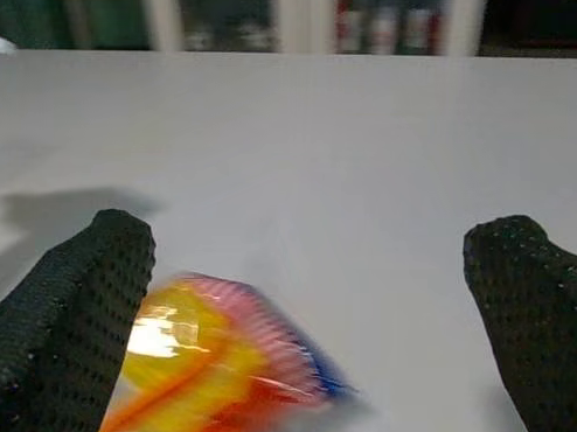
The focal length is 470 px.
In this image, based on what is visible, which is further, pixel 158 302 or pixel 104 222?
pixel 158 302

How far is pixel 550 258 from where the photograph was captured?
0.077 meters

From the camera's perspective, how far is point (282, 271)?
0.261 meters

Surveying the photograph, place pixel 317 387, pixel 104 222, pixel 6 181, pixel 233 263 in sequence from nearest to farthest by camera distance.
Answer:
pixel 104 222 < pixel 317 387 < pixel 233 263 < pixel 6 181

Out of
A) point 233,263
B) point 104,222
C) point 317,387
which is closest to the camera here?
point 104,222

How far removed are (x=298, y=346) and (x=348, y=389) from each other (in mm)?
32

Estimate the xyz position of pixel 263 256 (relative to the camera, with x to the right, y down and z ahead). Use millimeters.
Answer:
(-15, 23, 274)

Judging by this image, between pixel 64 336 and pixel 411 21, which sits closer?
pixel 64 336

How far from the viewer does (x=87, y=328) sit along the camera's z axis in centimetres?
7.1

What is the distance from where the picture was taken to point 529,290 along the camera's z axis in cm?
7.9

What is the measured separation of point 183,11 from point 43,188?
31.46 inches

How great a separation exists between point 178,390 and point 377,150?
0.265 meters

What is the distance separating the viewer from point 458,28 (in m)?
0.910

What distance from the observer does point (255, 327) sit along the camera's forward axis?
19.1 centimetres

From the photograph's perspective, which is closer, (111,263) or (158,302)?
(111,263)

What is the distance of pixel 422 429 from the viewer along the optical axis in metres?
0.180

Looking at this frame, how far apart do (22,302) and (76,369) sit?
0.040 feet

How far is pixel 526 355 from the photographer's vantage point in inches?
3.19

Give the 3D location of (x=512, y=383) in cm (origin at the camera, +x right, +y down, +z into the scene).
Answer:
(4.0, 3.0, 8.6)

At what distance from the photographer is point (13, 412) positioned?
0.055 metres

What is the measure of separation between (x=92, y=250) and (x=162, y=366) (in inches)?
4.64

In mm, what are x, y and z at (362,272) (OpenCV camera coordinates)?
(40, 30, 257)

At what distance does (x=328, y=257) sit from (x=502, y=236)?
0.605ft
